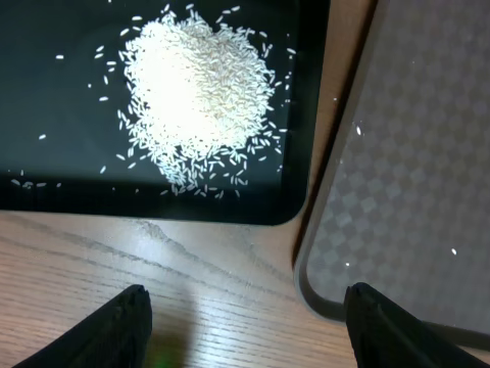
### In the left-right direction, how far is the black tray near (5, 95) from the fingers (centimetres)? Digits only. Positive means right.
-17.4

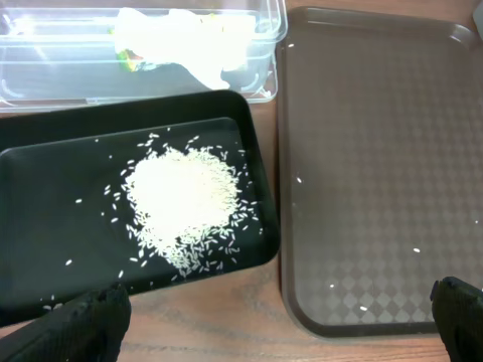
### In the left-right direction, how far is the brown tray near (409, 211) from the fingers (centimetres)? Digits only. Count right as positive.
14.8

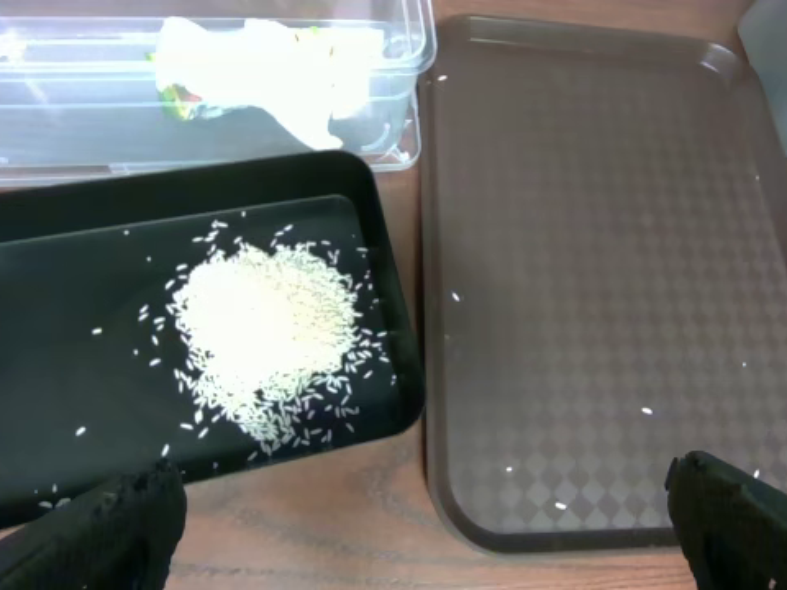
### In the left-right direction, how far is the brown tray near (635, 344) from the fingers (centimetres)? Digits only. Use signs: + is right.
14.8

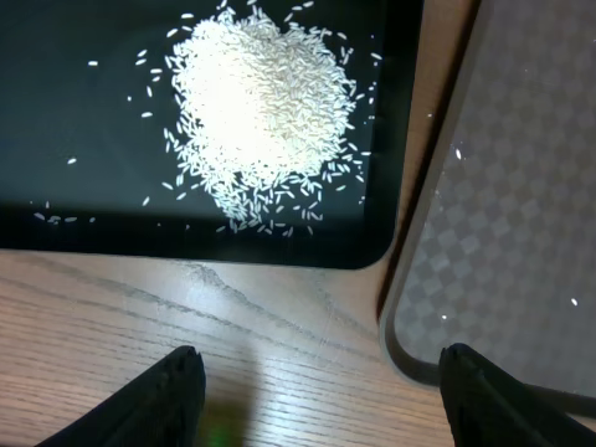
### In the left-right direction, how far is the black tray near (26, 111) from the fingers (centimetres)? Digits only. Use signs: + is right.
-17.3

